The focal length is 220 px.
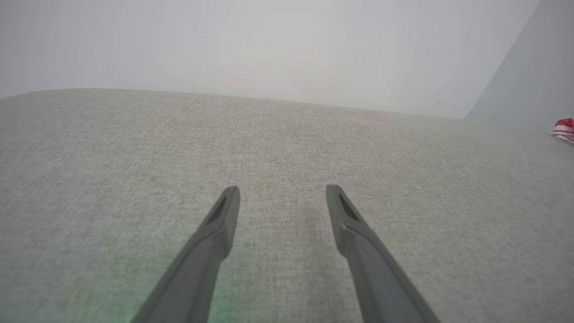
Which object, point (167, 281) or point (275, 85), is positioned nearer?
point (167, 281)

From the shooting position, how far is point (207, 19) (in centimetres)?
37.8

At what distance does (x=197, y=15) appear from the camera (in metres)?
0.37

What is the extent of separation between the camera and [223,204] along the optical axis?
0.298ft

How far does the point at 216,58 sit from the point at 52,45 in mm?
288

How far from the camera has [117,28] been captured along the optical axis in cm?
36.3

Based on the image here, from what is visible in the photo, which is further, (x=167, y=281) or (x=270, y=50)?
(x=270, y=50)

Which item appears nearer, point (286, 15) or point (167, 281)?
point (167, 281)

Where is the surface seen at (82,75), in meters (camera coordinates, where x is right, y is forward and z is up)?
(-0.389, 0.402, 0.154)

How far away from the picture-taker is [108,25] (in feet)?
1.18

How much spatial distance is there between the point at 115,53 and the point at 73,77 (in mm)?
105

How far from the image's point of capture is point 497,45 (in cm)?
41.1

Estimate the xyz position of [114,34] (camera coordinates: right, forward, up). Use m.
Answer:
(-0.299, 0.368, 0.212)

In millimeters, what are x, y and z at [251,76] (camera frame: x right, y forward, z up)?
(-70, 451, 162)

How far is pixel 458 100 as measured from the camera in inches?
19.14

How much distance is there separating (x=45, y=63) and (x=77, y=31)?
0.10m

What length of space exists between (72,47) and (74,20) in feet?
0.16

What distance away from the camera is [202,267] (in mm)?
65

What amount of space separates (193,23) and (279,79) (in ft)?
0.60

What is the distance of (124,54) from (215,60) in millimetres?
161

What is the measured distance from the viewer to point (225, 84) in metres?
0.46
